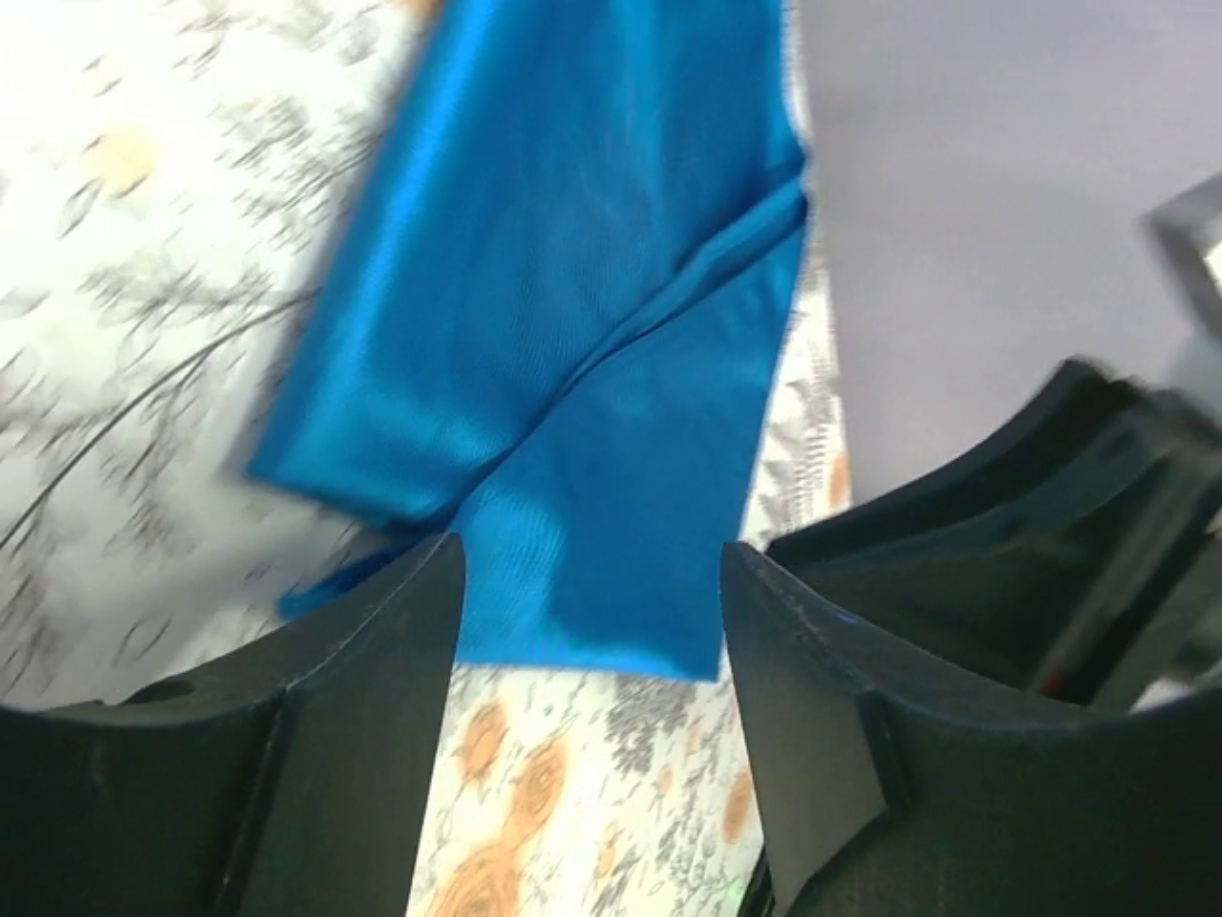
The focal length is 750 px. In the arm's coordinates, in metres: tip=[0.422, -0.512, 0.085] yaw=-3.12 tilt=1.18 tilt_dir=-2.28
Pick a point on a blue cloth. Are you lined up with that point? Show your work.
Blue cloth: pixel (537, 358)
Spot straight below the gripper: (424, 530)
Offset right in the picture ≈ 0.049 m
Offset up in the picture ≈ 0.041 m
Picture right, in the arm's axes = (cos(yaw), sin(yaw)) = (cos(-3.12), sin(-3.12)) = (-1.000, -0.022)
Picture up, in the arm's axes = (-sin(yaw), cos(yaw)) = (0.022, -1.000)
Move = offset right * picture right + offset up * picture up = 0.049 * (-1.000, -0.022) + 0.041 * (0.022, -1.000) = (-0.048, -0.042) m
New position = tip + move = (0.422, -0.512) + (-0.048, -0.042) = (0.374, -0.554) m
Distance to move = sqrt((-0.048)^2 + (-0.042)^2) = 0.064 m
Lined up (within 0.02 m)? 0.064 >= 0.02, so no
